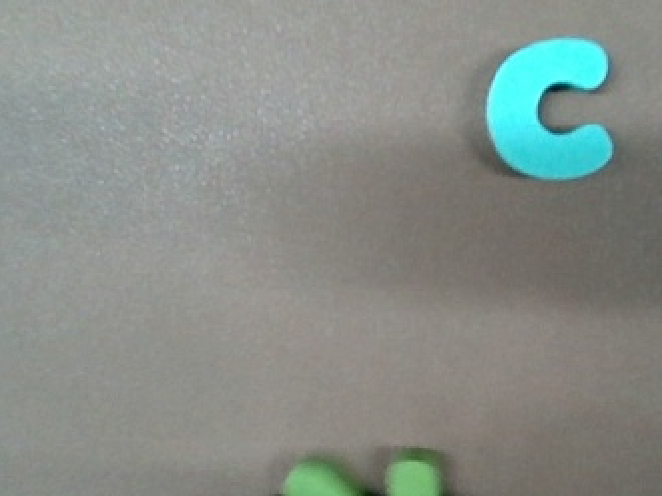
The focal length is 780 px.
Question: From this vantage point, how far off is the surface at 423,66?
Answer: That's 14.3 cm.

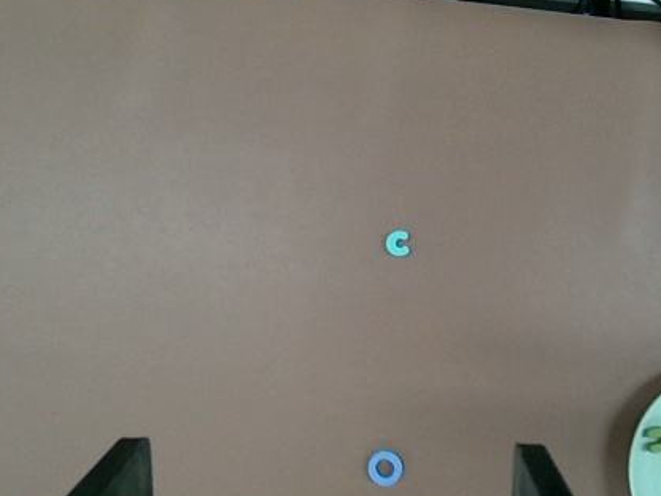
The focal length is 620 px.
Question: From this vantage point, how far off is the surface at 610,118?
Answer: That's 60.8 cm.

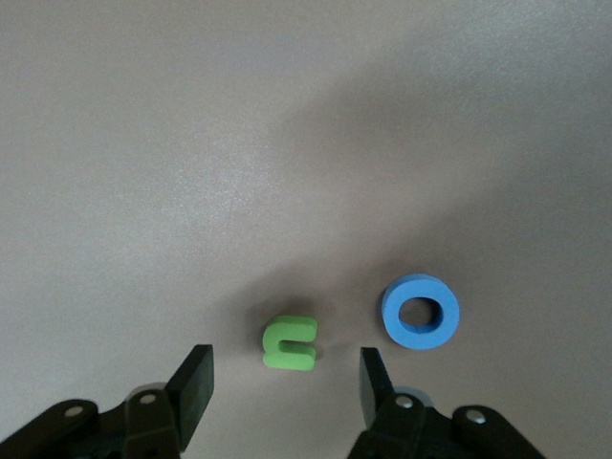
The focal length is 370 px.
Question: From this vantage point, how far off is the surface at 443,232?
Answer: That's 15.8 cm.

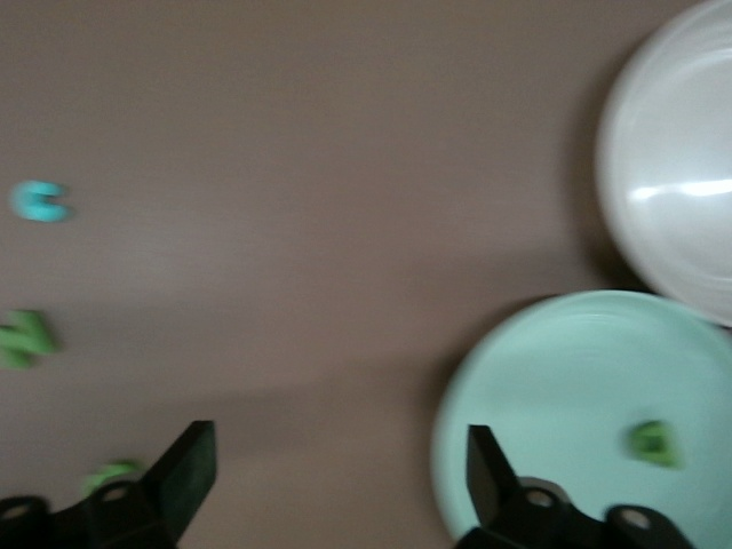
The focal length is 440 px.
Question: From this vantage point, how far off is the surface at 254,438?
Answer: That's 28.3 cm.

